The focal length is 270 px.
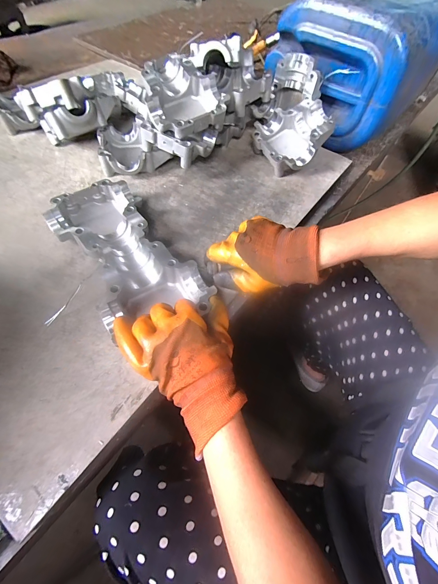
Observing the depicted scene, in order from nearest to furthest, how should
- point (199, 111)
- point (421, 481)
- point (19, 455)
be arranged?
point (421, 481)
point (19, 455)
point (199, 111)

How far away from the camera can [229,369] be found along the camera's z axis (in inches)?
11.22

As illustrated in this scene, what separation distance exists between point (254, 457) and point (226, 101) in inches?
21.05

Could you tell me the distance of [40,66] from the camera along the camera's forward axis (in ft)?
2.58

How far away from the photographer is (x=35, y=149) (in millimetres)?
558

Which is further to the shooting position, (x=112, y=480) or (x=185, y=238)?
(x=185, y=238)

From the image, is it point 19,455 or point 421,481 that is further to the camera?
point 19,455

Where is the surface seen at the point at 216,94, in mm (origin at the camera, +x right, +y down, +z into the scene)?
(-5, -356, 490)

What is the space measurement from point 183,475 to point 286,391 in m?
0.52

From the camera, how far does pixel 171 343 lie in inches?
10.67

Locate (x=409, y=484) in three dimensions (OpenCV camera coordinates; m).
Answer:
(0.112, 0.113, 0.160)

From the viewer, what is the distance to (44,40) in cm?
89.1

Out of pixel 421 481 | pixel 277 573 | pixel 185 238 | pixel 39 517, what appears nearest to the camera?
pixel 421 481

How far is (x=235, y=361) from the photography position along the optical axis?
2.618 ft

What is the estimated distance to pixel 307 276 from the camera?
12.32 inches

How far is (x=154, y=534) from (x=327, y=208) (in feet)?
1.85

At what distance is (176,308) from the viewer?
301mm

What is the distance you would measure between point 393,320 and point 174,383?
0.35 m

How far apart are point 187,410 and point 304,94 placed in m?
0.64

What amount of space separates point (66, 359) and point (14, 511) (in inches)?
5.68

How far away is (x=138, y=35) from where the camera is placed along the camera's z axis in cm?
92.1

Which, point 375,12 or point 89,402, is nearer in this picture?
point 89,402

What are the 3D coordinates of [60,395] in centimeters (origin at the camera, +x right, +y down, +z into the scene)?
(-18.0, 11.8, 30.8)
